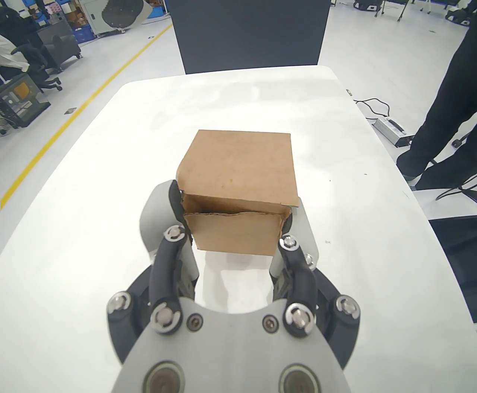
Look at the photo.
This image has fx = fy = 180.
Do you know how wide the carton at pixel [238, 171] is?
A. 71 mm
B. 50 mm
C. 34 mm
A. 71 mm
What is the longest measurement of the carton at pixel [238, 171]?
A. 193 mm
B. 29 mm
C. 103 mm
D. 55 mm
C. 103 mm
